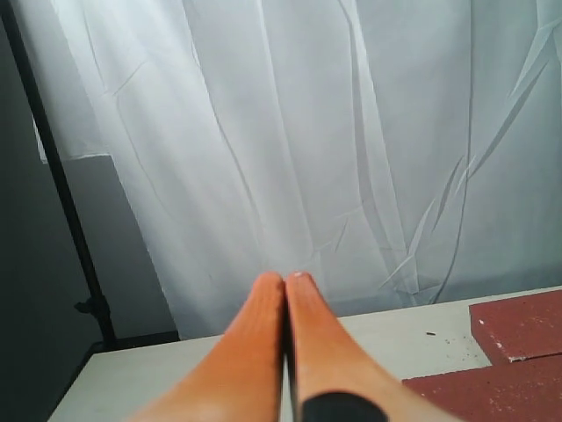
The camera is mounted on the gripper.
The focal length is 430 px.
(1) Seen from the camera, which is farther off, the surface at column 497, row 108 or the surface at column 230, row 380?
Solution: surface at column 497, row 108
(2) The surface at column 319, row 125 and the surface at column 60, row 265: which of them is farther from the lens?
Solution: surface at column 60, row 265
(3) Between the surface at column 321, row 400 and the surface at column 14, row 188, what's closest to the camera?
Solution: surface at column 321, row 400
(4) Kindly provide the distance between the surface at column 497, row 108 and the dark stand pole seen at column 58, row 175. [centimetres] Roughly is fine.
Solution: 71
(5) distance from camera to the dark stand pole seen at column 58, row 175 (centimetres)? Roughly is fine.
Solution: 72
